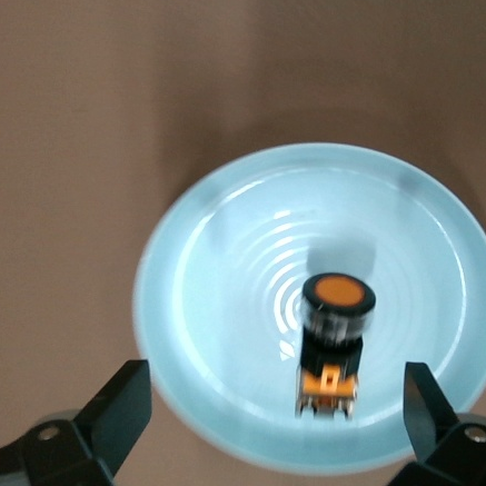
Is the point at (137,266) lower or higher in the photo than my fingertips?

higher

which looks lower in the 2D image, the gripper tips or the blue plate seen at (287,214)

the gripper tips

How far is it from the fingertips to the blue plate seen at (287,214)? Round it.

8 centimetres

